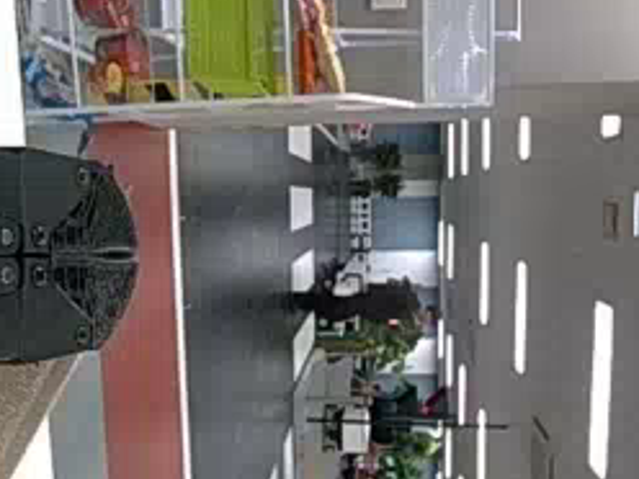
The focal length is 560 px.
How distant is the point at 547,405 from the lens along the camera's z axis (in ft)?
17.580

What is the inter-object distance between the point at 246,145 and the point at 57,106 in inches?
126.13

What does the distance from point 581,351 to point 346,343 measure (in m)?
4.787

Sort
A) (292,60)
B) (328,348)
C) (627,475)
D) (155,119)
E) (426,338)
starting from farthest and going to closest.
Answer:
(426,338) > (328,348) > (627,475) > (155,119) > (292,60)

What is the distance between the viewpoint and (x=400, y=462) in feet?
35.208

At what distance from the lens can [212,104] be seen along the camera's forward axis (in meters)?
1.404

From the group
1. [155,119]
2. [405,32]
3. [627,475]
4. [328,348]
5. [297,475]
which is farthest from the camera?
[328,348]

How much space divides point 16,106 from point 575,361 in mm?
4822

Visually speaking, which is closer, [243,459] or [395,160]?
[243,459]

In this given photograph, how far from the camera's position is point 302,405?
22.865 feet

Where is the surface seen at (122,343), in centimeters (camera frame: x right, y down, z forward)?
(-87.6, 46.6, 247.3)

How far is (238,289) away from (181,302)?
1225mm

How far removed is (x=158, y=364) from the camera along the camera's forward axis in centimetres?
286.7

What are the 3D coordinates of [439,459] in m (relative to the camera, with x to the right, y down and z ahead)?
(2.352, 4.335, 10.796)

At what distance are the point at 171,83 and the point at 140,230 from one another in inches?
33.60

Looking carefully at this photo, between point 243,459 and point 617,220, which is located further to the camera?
point 243,459

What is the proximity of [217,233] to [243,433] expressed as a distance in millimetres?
1686

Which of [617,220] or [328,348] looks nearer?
[617,220]

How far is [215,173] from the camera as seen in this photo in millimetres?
3901

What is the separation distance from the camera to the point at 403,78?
201.4 cm

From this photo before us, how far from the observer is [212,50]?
1.408m

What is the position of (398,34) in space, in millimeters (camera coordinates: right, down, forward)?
(274, -714, 1960)

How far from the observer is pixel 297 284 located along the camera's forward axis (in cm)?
722.9
